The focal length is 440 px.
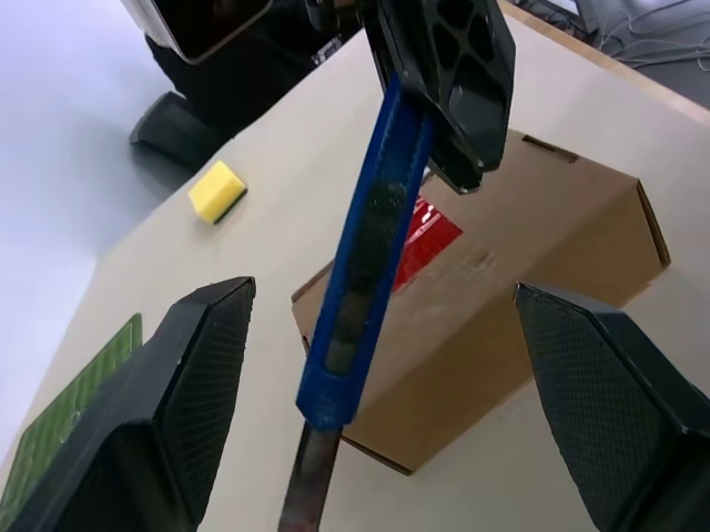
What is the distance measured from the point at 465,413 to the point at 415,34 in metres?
0.159

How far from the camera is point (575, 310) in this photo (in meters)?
0.078

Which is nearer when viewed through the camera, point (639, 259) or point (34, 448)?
point (639, 259)

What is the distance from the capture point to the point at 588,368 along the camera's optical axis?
7.3 cm

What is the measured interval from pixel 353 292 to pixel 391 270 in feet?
0.033

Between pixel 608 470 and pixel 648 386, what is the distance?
0.017 meters

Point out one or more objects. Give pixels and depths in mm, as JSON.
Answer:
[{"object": "dark blade", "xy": [305, 488], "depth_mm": 92}]

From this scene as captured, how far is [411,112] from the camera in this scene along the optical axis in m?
0.101

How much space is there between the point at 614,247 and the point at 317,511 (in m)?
0.150

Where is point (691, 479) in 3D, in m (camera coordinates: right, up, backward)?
(0.044, -0.028, -0.057)

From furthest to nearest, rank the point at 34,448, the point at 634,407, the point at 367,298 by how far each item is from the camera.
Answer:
the point at 34,448, the point at 367,298, the point at 634,407

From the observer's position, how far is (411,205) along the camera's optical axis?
0.333 feet

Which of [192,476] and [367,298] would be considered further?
[367,298]

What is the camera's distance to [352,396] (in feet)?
0.310

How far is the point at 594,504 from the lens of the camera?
2.81 inches

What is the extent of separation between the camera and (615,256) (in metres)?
0.175

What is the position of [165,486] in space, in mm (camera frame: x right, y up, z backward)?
(-26, -30, -60)

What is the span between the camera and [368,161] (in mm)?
101
